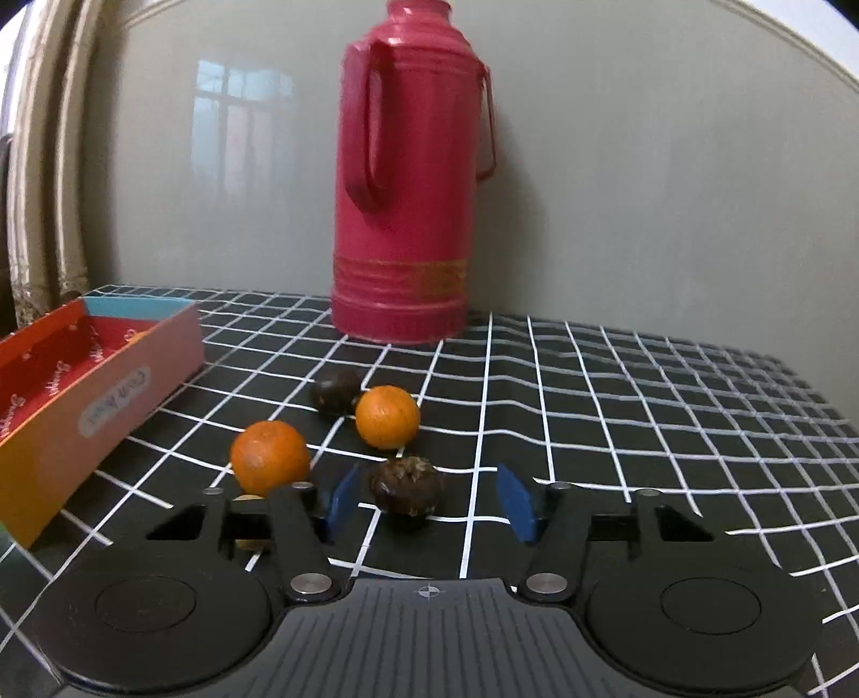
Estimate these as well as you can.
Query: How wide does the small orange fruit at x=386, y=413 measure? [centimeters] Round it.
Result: 4 centimeters.
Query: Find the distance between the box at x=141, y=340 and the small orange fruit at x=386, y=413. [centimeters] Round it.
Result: 18 centimeters.
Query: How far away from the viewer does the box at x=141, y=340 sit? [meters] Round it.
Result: 0.22 meters.
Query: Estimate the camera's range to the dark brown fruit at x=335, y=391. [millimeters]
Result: 255 millimeters.
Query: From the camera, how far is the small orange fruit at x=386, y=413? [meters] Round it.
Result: 0.22 meters.
